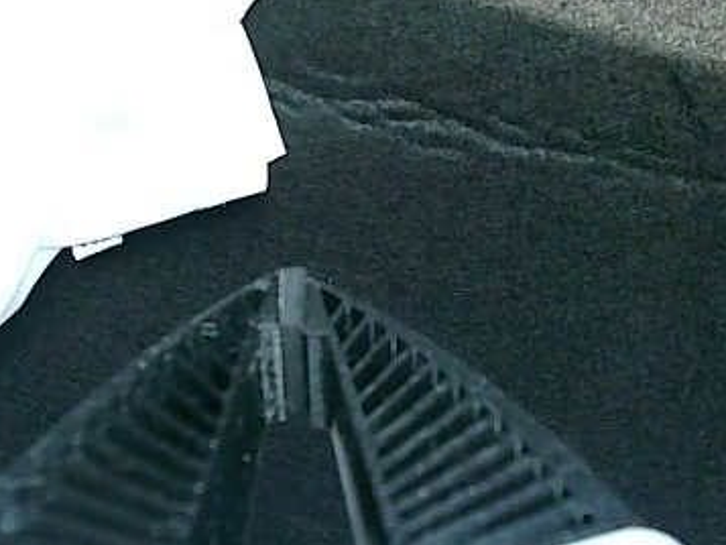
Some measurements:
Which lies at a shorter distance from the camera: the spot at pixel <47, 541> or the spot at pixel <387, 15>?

the spot at pixel <47, 541>

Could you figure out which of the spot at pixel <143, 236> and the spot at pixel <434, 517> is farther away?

the spot at pixel <143, 236>

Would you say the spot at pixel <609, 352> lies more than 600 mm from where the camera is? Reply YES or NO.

NO

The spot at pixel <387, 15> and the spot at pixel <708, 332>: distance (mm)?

137 mm

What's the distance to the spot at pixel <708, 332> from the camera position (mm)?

284 mm

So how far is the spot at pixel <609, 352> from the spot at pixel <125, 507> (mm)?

215 mm

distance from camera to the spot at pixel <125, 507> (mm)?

92 mm

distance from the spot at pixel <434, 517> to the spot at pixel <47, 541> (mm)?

35 mm

